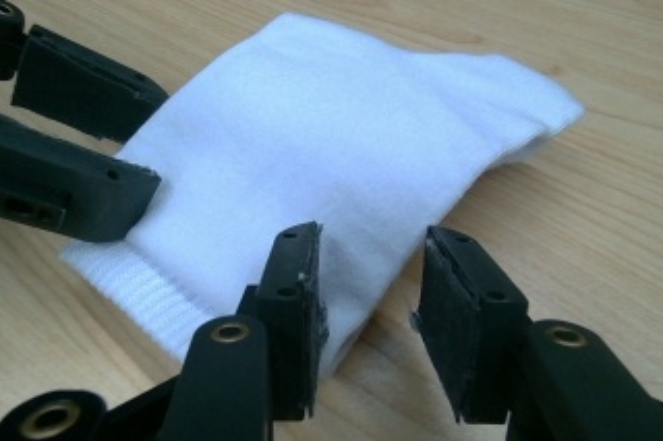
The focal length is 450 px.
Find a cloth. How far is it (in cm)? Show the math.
Location: (336, 129)
Endpoints: (152, 335), (427, 54)
Size in the image = sqrt((427 - 152)^2 + (335 - 54)^2) = 393 px
Actual size ≈ 9.7 cm
Depth = focal length * actual size / size in the image = 450 * 9.7 / 393 = 11.1 cm
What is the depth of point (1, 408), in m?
0.117
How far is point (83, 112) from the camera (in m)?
0.134
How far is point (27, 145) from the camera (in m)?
0.096
